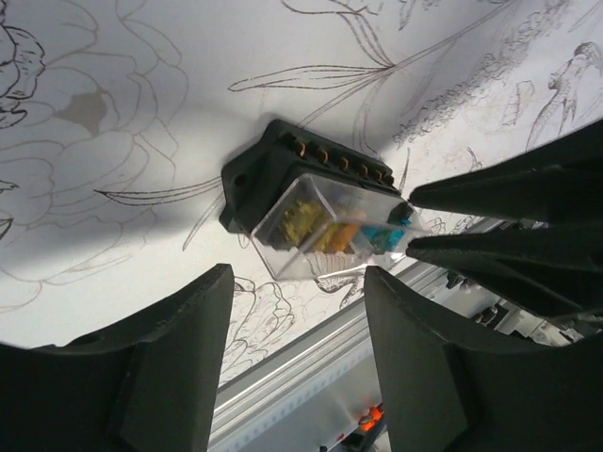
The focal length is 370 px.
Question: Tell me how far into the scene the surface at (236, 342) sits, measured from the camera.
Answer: around 24.5 centimetres

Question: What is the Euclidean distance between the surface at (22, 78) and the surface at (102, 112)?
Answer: around 2.0 centimetres

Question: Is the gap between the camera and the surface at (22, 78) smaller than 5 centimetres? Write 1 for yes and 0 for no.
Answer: 0

